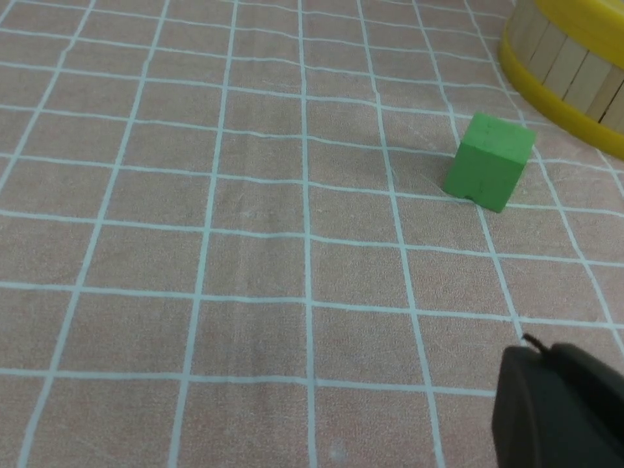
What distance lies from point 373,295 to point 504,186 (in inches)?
3.94

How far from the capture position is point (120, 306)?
23.7 centimetres

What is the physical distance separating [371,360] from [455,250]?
3.27 inches

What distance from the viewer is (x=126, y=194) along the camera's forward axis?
28.1 cm

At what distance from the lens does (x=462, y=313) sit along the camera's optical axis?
26.4 cm

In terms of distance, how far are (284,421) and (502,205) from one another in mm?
171

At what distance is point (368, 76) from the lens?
0.395 metres

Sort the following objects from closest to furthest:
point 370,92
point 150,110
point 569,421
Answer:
1. point 569,421
2. point 150,110
3. point 370,92

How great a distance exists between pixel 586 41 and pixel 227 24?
0.233 m

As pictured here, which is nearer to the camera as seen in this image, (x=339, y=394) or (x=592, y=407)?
(x=592, y=407)

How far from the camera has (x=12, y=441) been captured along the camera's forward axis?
19.4 centimetres

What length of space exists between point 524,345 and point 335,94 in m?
0.196

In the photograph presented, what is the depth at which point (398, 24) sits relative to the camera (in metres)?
0.458

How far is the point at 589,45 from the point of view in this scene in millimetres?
360

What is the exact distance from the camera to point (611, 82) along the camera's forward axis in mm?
358

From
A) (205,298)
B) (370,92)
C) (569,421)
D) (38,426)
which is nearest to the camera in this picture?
(569,421)

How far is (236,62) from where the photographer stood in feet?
1.244

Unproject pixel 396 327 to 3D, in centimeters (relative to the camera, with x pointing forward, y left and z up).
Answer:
(25.2, -3.7, -4.0)

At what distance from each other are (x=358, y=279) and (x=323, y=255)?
0.020 meters

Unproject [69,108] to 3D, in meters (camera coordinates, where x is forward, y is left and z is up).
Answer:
(0.319, 0.131, 0.068)

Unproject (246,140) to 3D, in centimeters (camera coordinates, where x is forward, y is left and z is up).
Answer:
(32.5, 3.6, 5.2)

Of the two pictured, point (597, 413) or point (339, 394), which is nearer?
point (597, 413)

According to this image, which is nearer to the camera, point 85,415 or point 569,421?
point 569,421
